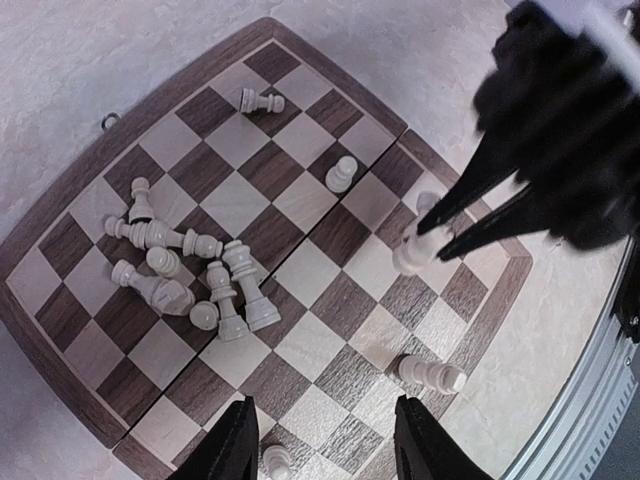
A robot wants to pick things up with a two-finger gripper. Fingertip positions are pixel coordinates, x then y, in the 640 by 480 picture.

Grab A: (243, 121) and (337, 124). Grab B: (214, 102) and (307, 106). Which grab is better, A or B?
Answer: B

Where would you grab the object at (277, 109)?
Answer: [[260, 129], [262, 85]]

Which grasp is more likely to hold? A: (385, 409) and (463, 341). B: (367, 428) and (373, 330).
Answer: A

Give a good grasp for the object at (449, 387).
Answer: [[424, 327], [426, 418]]

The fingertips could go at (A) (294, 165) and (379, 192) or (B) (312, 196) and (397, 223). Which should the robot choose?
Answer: A

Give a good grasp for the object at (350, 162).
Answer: [[314, 161], [362, 195]]

